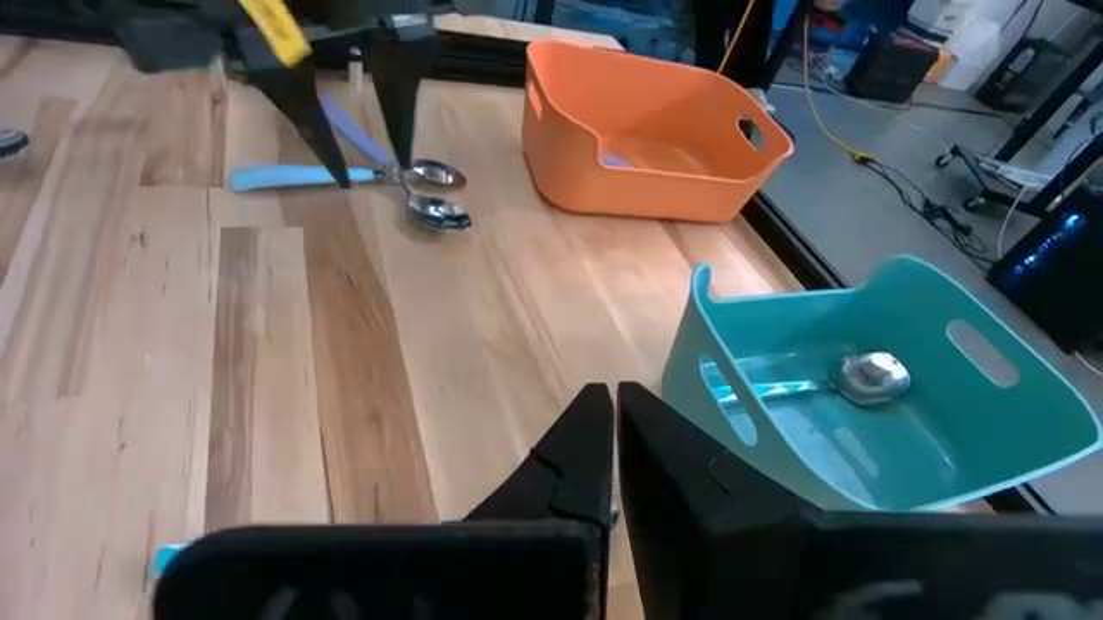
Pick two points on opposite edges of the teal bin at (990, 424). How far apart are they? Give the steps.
Physical span ≈ 21.8 cm
Opposite edges: (662, 383), (1065, 383)
Span in the image = 1065 - 662 = 403 px
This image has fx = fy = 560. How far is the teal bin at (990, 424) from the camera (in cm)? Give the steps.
Distance = focal length · physical span / span in the image = 560 · 21.8 / 403 = 30.3 cm
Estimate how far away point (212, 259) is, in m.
0.308
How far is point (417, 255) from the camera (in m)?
0.355
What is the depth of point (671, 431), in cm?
8.1
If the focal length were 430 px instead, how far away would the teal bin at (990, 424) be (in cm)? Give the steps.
Distance = focal length · physical span / span in the image = 430 · 21.8 / 403 = 23.3 cm
